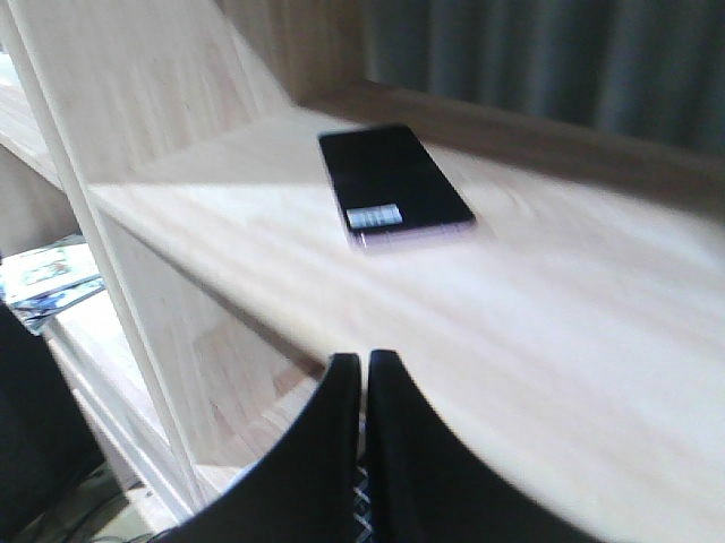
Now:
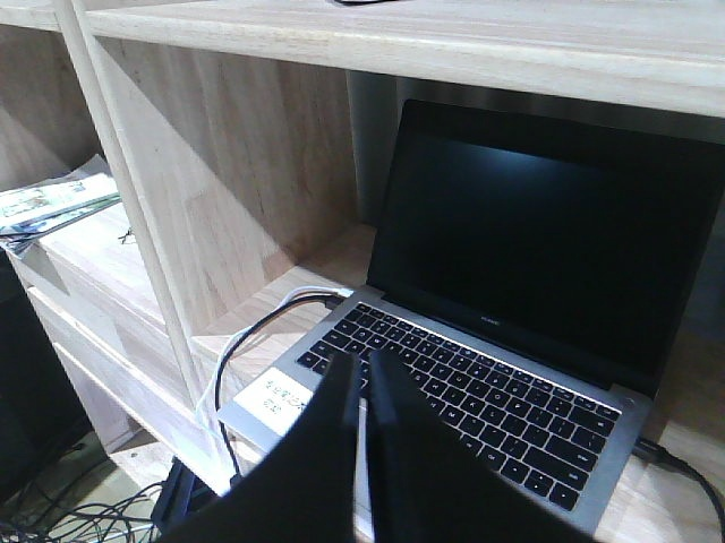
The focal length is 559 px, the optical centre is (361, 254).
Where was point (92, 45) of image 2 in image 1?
[98, 217]
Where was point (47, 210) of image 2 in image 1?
[66, 280]
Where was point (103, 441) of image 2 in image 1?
[120, 479]
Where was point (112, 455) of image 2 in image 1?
[128, 492]
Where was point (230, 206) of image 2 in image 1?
[241, 336]
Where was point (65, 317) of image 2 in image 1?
[82, 381]
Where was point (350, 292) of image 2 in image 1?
hidden
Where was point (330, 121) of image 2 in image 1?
hidden
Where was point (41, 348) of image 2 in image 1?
[63, 383]
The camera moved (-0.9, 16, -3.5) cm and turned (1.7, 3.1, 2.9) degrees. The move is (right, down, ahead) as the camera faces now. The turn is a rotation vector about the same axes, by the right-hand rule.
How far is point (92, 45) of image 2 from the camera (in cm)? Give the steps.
In image 1: (98, 217)
Lens distortion: small
Corrected for the turn = (98, 217) rotated by (-1.7, -3.1, -2.9) degrees = (59, 247)
Parallax in y = 247 − 45 = 202 px
Pixels from centre = 247 − 254 = -7 px
Depth = (focal length × move down − pixels from centre × move ahead) ÷ parallax = (559 × 16 − (-7) × (-3.5)) ÷ 202 = (8944 − 24.5) ÷ 202 = 8919.5 ÷ 202 = 44.2 cm
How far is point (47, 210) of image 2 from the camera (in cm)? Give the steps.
In image 1: (66, 280)
Lens distortion: small
Corrected for the turn = (66, 280) rotated by (-1.7, -3.1, -2.9) degrees = (28, 314)
Parallax in y = 314 − 210 = 104 px
Pixels from centre = 314 − 254 = 60 px
Depth = (focal length × move down − pixels from centre × move ahead) ÷ parallax = (559 × 16 − 60 × (-3.5)) ÷ 104 = (8944 − (-210)) ÷ 104 = 9154 ÷ 104 = 88.0 cm
